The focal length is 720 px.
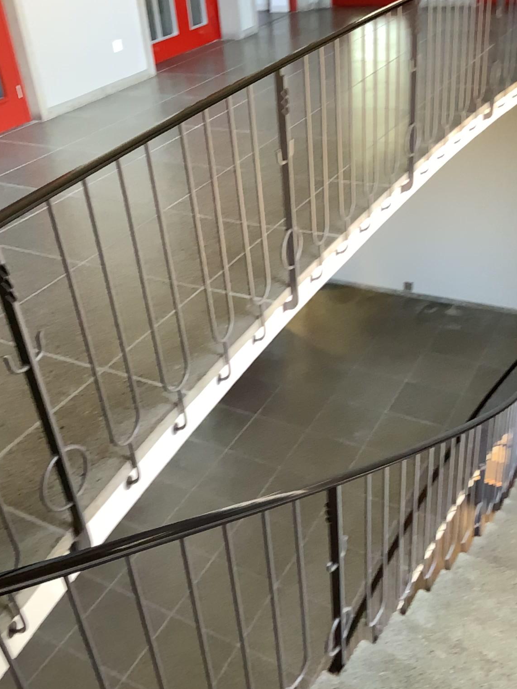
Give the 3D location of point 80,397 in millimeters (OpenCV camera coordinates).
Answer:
(-621, 187, 2529)

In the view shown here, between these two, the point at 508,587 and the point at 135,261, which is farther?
the point at 508,587

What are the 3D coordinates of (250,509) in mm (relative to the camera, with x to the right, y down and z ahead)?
(-21, 440, 1929)

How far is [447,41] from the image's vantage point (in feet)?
13.2

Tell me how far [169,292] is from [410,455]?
1117 mm

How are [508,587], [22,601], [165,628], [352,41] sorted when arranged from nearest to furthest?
[165,628], [22,601], [352,41], [508,587]

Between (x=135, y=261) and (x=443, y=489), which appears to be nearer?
(x=135, y=261)

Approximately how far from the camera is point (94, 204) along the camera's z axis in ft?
13.1

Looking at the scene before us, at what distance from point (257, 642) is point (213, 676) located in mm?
211

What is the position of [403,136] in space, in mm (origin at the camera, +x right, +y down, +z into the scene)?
(784, -1126, 3910)

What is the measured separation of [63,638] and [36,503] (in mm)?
445

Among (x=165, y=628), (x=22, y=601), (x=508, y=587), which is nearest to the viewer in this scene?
(x=165, y=628)

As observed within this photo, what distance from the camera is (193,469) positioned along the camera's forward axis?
2.67m

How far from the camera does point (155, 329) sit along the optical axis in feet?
9.36

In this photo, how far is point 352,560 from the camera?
100 inches

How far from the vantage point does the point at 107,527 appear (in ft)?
7.21

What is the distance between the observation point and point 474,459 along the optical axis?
391cm

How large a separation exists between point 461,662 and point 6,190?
358 centimetres

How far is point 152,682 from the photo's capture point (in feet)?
5.50

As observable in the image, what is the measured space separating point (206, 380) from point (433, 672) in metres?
1.38

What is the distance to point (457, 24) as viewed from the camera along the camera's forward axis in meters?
4.03

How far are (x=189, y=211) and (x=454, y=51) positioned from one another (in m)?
2.28

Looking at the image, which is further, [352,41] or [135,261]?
[352,41]
